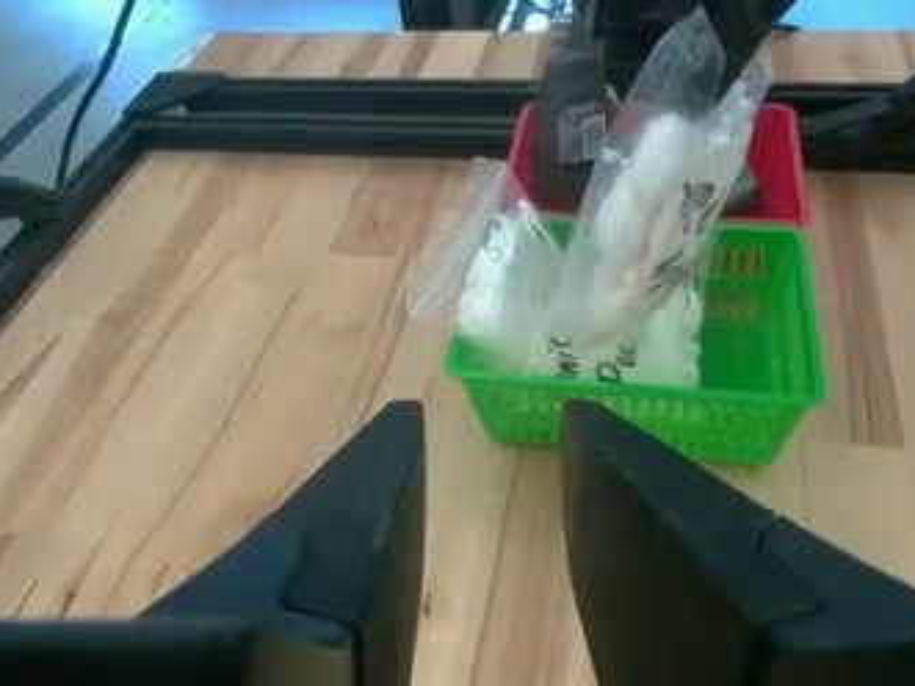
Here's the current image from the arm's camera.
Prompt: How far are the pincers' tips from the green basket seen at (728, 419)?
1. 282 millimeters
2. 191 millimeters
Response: 1. 282 millimeters

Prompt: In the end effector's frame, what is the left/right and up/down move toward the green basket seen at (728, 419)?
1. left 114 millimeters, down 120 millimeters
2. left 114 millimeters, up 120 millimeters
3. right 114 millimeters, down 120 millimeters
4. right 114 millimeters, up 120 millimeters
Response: 3. right 114 millimeters, down 120 millimeters

